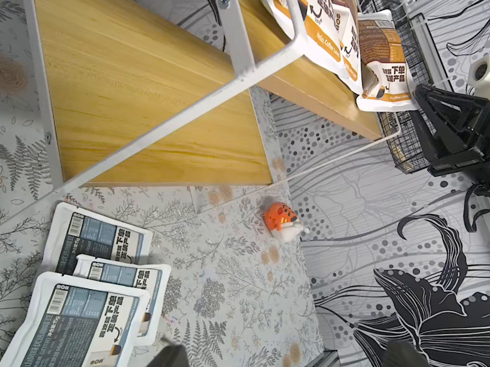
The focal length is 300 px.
To bring the white pouch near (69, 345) to the bag near (388, 83), is the motion to the right or to the left in the image?
Right

The white pouch stays where it is. Does the bag near (388, 83) need to move up or down in the image to get there?
Down

Is a 20 centimeters forward movement of the gripper going to overshoot the bag near (388, 83) with the fingertips? Reply YES or NO.
NO

